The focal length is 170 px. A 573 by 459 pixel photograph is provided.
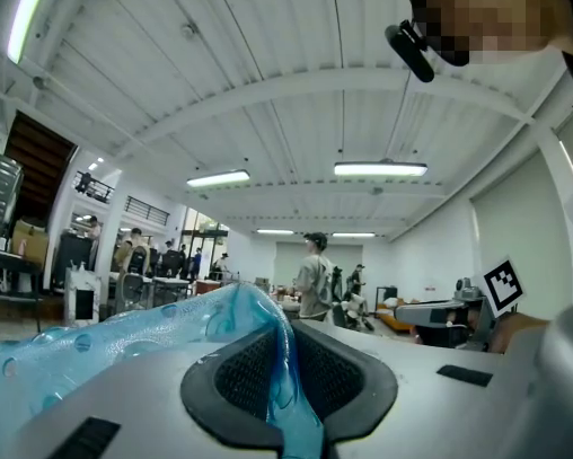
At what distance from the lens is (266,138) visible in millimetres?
2126

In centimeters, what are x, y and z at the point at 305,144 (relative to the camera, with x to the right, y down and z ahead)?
(25.8, -116.0, 220.9)

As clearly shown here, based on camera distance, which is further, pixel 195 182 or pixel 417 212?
pixel 417 212

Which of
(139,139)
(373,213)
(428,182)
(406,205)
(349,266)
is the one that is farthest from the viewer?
(349,266)

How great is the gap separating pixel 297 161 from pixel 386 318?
441.5 centimetres

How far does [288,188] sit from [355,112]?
1.848 meters

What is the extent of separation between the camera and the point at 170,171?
2.906 m

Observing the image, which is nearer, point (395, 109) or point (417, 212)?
point (395, 109)

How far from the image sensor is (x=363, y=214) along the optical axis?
14.170ft

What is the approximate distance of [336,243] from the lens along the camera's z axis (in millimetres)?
5181

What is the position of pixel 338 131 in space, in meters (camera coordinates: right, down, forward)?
(0.646, -1.209, 1.909)

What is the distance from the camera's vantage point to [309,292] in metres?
1.669

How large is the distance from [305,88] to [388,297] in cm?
565.1

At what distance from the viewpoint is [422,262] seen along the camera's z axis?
11.380 ft

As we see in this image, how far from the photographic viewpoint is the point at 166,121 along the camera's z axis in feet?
5.495

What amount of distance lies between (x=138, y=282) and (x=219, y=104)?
2448 millimetres

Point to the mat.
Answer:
(84, 351)

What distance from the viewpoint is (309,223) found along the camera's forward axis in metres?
4.985
